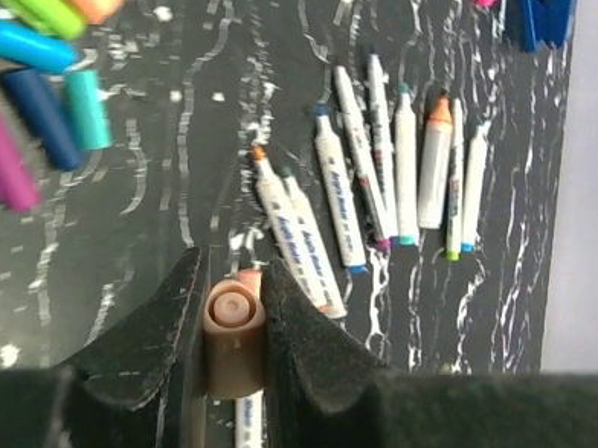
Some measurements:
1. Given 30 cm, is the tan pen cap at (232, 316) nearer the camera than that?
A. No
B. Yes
B
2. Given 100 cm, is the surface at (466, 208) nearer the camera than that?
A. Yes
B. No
A
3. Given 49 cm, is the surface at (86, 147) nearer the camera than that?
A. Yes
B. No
A
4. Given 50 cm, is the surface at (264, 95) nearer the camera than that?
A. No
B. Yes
B
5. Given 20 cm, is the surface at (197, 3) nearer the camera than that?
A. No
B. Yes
A
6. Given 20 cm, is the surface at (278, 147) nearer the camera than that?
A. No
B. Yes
A
